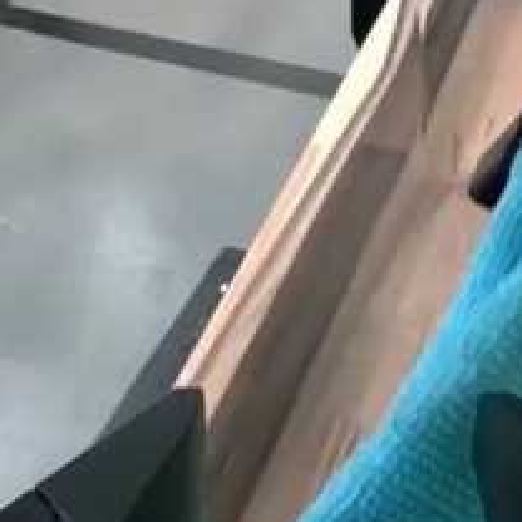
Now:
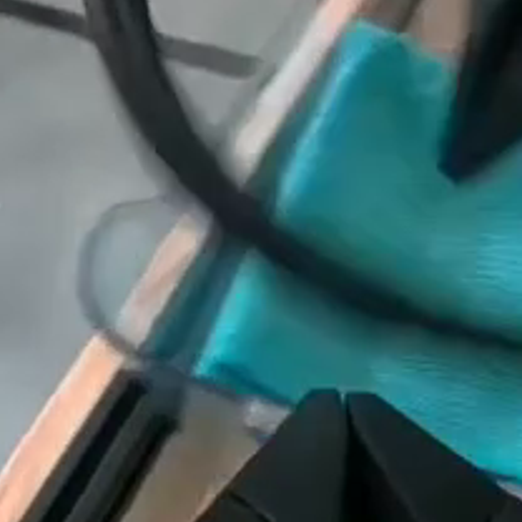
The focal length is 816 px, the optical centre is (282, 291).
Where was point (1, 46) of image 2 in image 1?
[14, 60]
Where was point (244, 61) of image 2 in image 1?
[250, 62]
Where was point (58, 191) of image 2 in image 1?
[78, 203]
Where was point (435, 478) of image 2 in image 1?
on the gripper
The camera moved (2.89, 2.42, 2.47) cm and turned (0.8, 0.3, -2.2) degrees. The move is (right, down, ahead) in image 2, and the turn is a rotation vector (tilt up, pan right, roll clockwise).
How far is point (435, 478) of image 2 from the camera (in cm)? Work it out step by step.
Match in image 1: it moves with the camera, so can't triangulate
Estimated depth ≈ 7.8 cm
